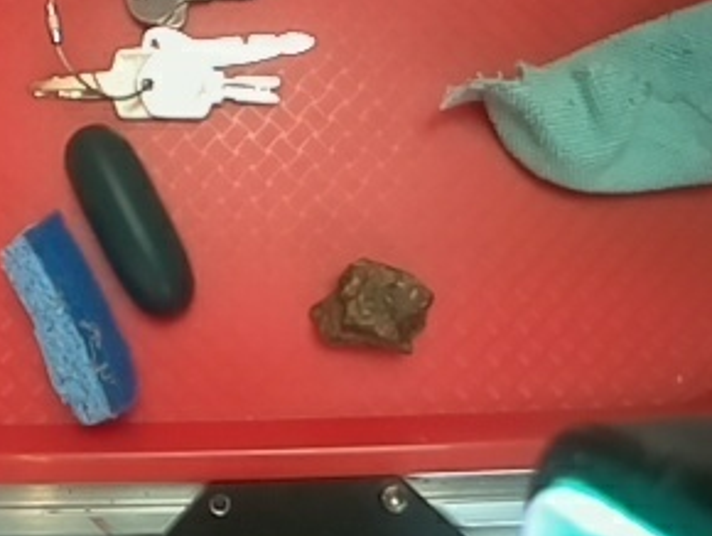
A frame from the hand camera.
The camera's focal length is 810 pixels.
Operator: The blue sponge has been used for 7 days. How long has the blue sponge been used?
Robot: 7 days
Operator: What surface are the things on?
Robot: They are on a red tray-like surface with a woven-looking texture.
Operator: How far does the blue sponge at [67, 320] lie from the point of view of this shot in m? No need to be exact. Tell me briefly.
Robot: About 0.28 metres from the camera.
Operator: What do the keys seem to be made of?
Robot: The keys seem to be made of metal.
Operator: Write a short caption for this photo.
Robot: Keys, a sponge, a cloth, a dark rounded object and a brown lump lie spread out on a red surface.
Operator: Estimate, in the real 3D scene, the distance from the blue cloth at [619, 94] to the blue sponge at [67, 320]. [m] No need to be exact. Tell me briefly.
Robot: The distance is about 0.22 metres.
